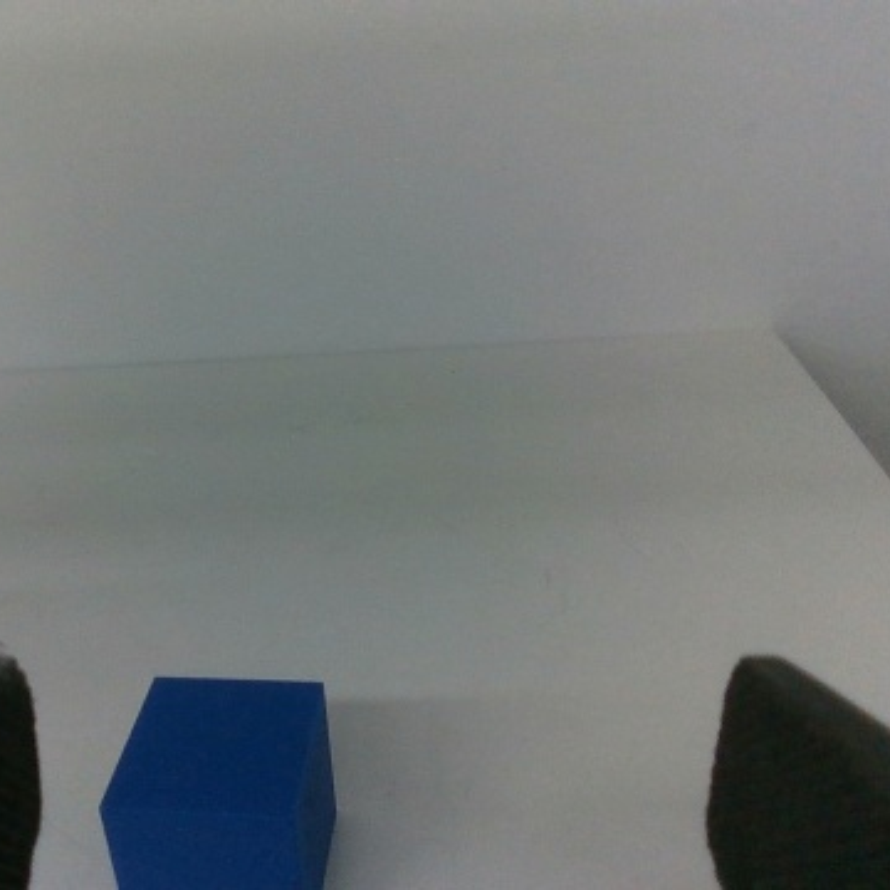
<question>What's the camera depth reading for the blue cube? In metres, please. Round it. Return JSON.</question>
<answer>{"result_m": 0.28}</answer>
